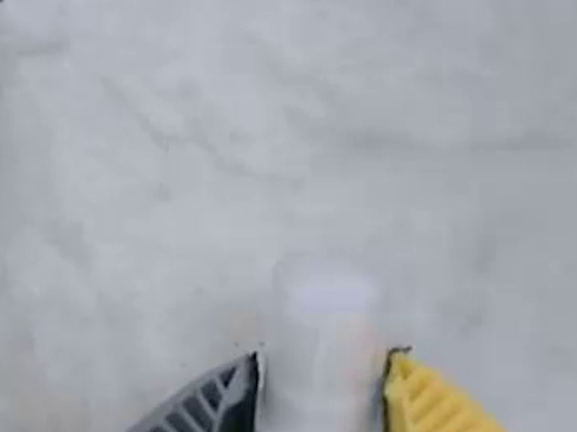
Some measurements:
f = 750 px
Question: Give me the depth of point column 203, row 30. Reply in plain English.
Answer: Measured from the camera, point column 203, row 30 is 16.7 cm away.

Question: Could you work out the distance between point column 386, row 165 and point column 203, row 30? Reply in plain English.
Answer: The direct distance between point column 386, row 165 and point column 203, row 30 works out to 5.0 cm.

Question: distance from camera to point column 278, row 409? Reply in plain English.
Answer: The z-distance from the camera to point column 278, row 409 is 12.1 cm.

